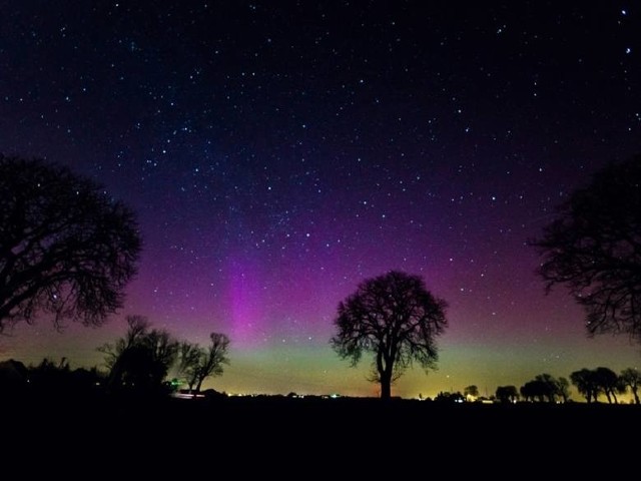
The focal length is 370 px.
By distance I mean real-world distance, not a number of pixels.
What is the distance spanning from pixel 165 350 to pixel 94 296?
6192 centimetres

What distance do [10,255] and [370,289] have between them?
77.3 ft

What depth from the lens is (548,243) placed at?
1766cm

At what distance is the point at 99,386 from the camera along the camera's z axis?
1773 cm

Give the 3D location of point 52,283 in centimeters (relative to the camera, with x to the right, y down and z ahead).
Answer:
(-1347, 214, 1884)

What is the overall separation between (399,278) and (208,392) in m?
45.3

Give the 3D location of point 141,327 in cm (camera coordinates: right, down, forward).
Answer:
(-3617, 1753, 7581)

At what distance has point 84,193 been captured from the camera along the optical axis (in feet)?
64.8

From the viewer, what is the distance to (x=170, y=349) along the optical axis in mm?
77438

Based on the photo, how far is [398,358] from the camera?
29344 millimetres

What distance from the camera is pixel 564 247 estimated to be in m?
17.3

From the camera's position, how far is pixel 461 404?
13039 millimetres

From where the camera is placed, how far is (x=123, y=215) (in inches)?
815

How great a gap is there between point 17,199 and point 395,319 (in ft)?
81.9

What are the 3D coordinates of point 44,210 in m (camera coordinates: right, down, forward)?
(-13.51, -1.45, 18.34)

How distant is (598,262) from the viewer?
16797 millimetres

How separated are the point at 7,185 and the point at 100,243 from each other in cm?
464

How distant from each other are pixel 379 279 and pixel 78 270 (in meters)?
21.6
